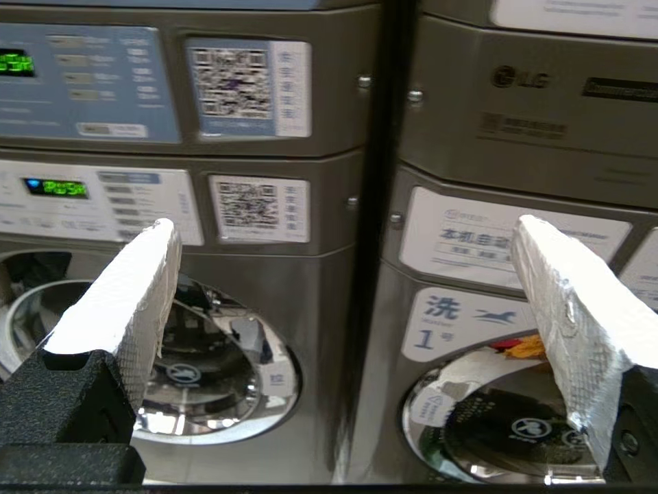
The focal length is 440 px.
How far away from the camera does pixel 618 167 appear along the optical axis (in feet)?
1.211

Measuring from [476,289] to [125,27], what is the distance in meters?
0.421

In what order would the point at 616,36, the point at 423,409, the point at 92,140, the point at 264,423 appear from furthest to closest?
the point at 264,423
the point at 423,409
the point at 92,140
the point at 616,36

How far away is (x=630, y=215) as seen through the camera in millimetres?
399

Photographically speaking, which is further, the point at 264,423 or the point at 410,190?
the point at 264,423

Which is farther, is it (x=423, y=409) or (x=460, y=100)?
(x=423, y=409)

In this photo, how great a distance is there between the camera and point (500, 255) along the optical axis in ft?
1.507

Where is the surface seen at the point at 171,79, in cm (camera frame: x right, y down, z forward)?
(-13.5, -14.2, 37.4)

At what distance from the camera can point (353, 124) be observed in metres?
0.423

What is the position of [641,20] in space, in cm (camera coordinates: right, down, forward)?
(20.3, -14.7, 29.8)

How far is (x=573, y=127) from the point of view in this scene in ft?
1.160

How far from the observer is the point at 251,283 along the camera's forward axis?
1.847 ft

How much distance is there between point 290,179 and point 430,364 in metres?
0.333

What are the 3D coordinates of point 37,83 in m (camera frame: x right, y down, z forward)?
(-0.257, -0.144, 0.380)

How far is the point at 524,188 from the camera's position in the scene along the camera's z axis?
39.9 centimetres

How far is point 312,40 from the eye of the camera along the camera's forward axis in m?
0.353

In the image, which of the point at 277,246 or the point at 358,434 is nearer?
the point at 277,246

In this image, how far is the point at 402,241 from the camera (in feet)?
1.592

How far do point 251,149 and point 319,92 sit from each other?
0.284 feet

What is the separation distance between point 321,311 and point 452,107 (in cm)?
33.3

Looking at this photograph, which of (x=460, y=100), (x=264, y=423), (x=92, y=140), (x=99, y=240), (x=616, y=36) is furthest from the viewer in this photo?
(x=264, y=423)

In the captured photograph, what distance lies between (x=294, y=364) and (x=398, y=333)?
0.646ft

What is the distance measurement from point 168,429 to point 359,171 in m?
0.689
